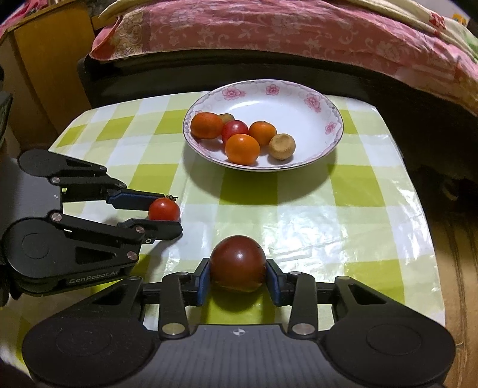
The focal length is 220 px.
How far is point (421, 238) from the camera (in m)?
0.16
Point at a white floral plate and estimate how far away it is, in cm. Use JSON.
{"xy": [301, 112], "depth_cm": 26.6}
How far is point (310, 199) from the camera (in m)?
0.21
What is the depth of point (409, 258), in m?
0.15
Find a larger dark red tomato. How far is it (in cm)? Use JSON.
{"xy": [238, 259], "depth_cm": 12.6}
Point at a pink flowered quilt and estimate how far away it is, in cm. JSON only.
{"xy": [336, 31], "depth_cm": 22.3}
